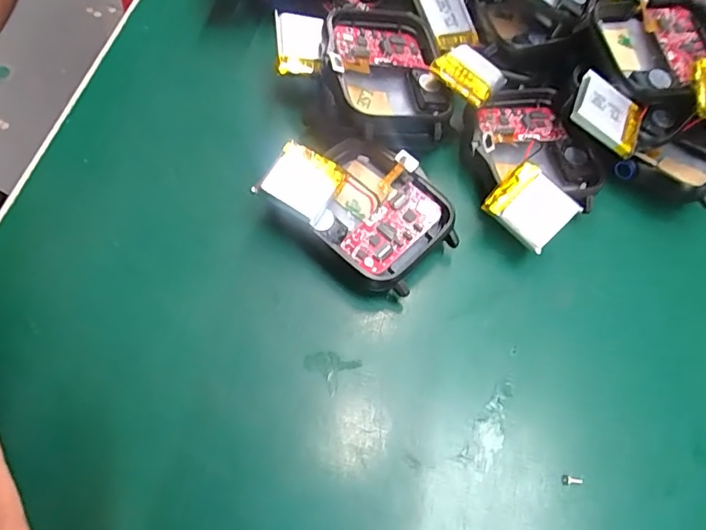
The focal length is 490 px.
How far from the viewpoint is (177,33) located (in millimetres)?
180

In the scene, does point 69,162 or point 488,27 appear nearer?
point 69,162

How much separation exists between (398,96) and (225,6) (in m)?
0.079

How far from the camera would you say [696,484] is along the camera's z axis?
0.123 m

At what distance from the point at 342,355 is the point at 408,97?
0.279 feet

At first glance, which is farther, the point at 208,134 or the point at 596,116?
the point at 208,134

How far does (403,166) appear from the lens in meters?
0.146

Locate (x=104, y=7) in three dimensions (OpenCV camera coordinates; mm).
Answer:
(-591, -611, 1166)

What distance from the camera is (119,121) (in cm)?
16.1

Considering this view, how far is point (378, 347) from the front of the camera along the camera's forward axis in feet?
0.436

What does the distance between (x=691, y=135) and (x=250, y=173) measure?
0.476ft

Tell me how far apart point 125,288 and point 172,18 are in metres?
0.108

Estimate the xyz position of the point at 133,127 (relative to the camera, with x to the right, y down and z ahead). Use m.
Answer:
(-0.073, -0.045, 0.162)

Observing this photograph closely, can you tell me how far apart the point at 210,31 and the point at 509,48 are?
0.108 meters

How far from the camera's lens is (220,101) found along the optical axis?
0.562ft

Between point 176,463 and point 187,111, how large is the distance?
4.49 inches

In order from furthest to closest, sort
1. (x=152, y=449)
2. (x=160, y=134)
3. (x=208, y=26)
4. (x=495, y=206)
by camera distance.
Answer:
(x=208, y=26) → (x=160, y=134) → (x=495, y=206) → (x=152, y=449)

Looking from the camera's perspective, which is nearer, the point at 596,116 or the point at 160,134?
the point at 596,116

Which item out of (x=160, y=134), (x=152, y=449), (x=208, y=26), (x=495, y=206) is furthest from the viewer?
(x=208, y=26)

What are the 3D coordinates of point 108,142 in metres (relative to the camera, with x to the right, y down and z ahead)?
(-0.078, -0.039, 0.157)

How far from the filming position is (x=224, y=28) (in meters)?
0.183

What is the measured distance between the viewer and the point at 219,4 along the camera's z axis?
7.23 inches

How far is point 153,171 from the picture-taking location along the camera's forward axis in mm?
155
